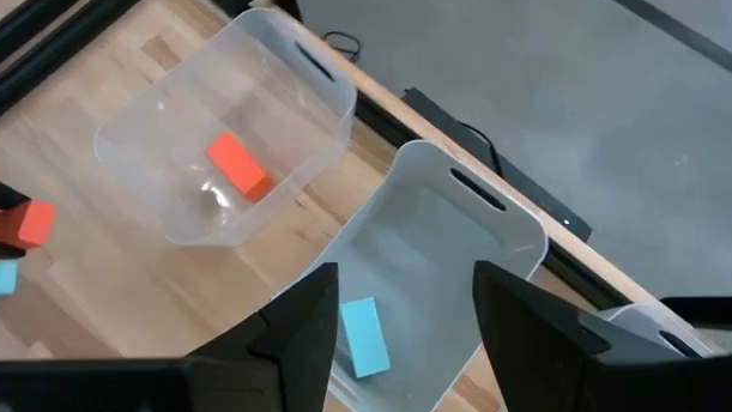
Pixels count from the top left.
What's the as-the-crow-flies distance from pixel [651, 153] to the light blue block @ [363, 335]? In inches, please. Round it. 56 in or so.
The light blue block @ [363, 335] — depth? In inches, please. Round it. About 13 in.
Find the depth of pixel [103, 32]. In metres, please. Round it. Its depth is about 0.46 m.
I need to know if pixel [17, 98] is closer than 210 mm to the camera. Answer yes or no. No
